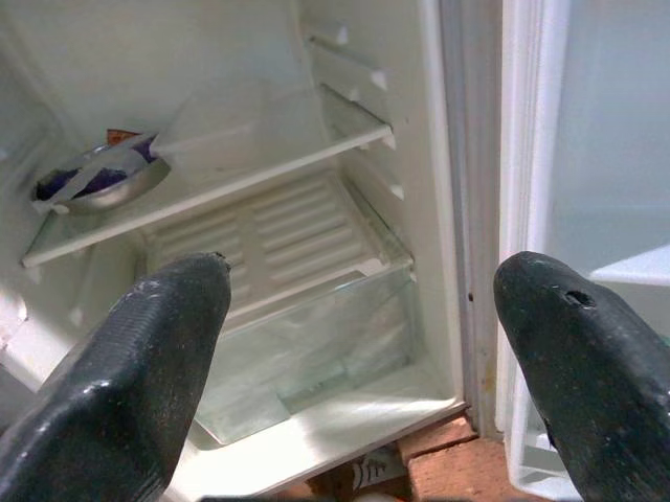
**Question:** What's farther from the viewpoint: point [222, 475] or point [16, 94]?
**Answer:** point [222, 475]

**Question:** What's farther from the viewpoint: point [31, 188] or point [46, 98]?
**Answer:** point [46, 98]

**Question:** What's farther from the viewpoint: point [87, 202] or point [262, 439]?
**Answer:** point [262, 439]

